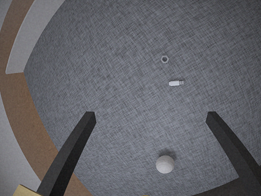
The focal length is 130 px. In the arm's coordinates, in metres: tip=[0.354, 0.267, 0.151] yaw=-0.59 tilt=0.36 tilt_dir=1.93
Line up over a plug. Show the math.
Plug: pixel (175, 83)
Where the gripper would land: (172, 87)
Offset right in the picture ≈ 0.010 m
Offset up in the picture ≈ 0.013 m
Picture right, in the arm's axes = (cos(yaw), sin(yaw)) = (cos(-0.59), sin(-0.59)) = (0.831, -0.556)
Picture up, in the arm's axes = (-sin(yaw), cos(yaw)) = (0.556, 0.831)
Move = offset right · picture right + offset up · picture up = 0.010 · (0.831, -0.556) + 0.013 · (0.556, 0.831) = (0.016, 0.005) m
New position = tip + move = (0.354, 0.267) + (0.016, 0.005) = (0.370, 0.272) m
Distance to move = √(0.016² + 0.005²) = 0.017 m
Already lined up (within 0.02 m)? 0.017 < 0.02, so yes
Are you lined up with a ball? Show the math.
Ball: pixel (165, 164)
Where the gripper would land: (172, 87)
Offset right in the picture ≈ 0.002 m
Offset up in the picture ≈ -0.208 m
Picture right, in the arm's axes = (cos(yaw), sin(yaw)) = (cos(-0.59), sin(-0.59)) = (0.831, -0.556)
Picture up, in the arm's axes = (-sin(yaw), cos(yaw)) = (0.556, 0.831)
Move = offset right · picture right + offset up · picture up = 0.002 · (0.831, -0.556) + (-0.208) · (0.556, 0.831) = (-0.114, -0.174) m
New position = tip + move = (0.354, 0.267) + (-0.114, -0.174) = (0.240, 0.093) m
Distance to move = √((-0.114)² + (-0.174)²) = 0.208 m
Lined up (within 0.02 m)? 0.208 ≥ 0.02, so no
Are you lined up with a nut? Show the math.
Nut: pixel (162, 57)
Where the gripper would land: (172, 87)
Offset right in the picture ≈ -0.025 m
Offset up in the picture ≈ 0.075 m
Picture right, in the arm's axes = (cos(yaw), sin(yaw)) = (cos(-0.59), sin(-0.59)) = (0.831, -0.556)
Picture up, in the arm's axes = (-sin(yaw), cos(yaw)) = (0.556, 0.831)
Move = offset right · picture right + offset up · picture up = -0.025 · (0.831, -0.556) + 0.075 · (0.556, 0.831) = (0.021, 0.076) m
New position = tip + move = (0.354, 0.267) + (0.021, 0.076) = (0.375, 0.343) m
Distance to move = √(0.021² + 0.076²) = 0.079 m
Lined up (within 0.02 m)? 0.079 ≥ 0.02, so no
